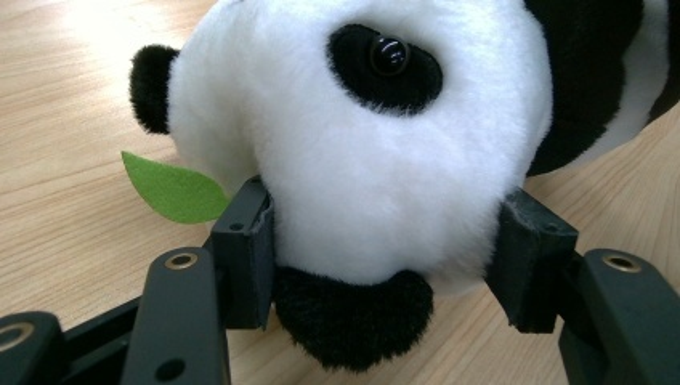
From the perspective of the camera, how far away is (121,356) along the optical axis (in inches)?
2.36

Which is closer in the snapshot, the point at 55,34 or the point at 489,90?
the point at 489,90

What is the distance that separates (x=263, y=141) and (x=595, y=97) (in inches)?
3.86

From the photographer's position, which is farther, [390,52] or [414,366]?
[414,366]

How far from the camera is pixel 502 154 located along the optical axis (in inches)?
3.58

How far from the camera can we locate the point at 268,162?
0.09 meters

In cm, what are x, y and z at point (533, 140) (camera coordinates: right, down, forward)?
(5.3, -1.4, 9.6)

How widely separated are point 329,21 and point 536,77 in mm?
57

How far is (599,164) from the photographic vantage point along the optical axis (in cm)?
22.9

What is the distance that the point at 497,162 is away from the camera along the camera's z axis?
0.09 m

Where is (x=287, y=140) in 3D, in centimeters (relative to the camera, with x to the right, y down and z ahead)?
(-1.4, -1.4, 9.4)

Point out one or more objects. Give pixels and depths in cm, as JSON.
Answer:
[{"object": "green felt leaf", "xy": [172, 188], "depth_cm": 13.9}]

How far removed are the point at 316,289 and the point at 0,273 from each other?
0.384 feet

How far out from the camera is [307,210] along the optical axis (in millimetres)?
95

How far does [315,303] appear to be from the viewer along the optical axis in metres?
0.09

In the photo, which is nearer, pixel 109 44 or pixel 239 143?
pixel 239 143

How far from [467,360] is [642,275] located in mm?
92

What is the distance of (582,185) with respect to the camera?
8.43 inches
